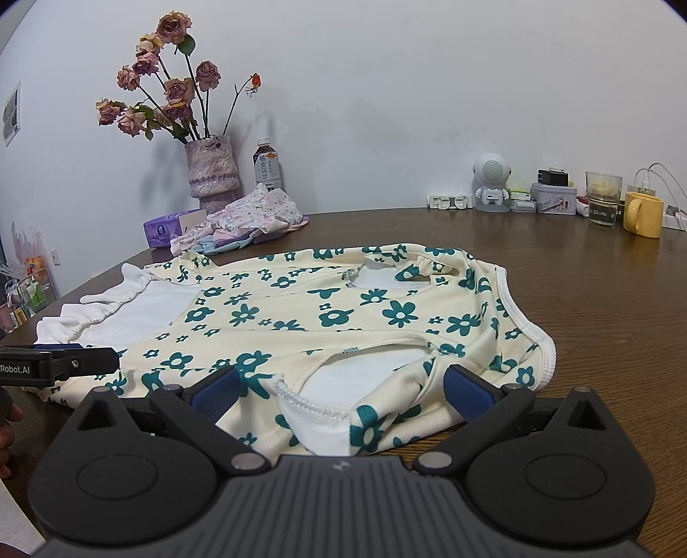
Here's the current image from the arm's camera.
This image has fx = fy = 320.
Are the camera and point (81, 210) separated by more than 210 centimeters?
no

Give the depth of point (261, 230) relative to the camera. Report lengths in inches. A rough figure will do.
I'd estimate 21 inches.

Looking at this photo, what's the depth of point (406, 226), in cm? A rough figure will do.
Point (406, 226) sits about 58 centimeters away.

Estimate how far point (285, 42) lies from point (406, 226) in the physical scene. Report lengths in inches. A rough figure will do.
23 inches or so.

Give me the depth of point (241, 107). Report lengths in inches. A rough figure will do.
29 inches.

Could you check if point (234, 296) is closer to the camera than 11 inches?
no

